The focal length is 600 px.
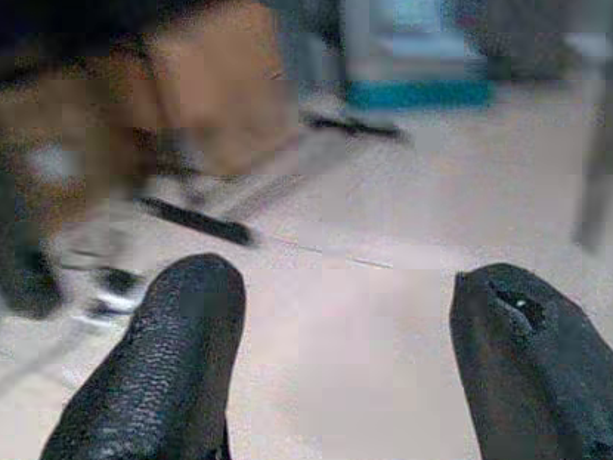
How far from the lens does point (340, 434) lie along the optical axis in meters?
0.895

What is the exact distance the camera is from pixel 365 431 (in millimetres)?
893

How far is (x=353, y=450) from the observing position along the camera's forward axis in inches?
34.32

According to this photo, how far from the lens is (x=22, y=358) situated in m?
1.120
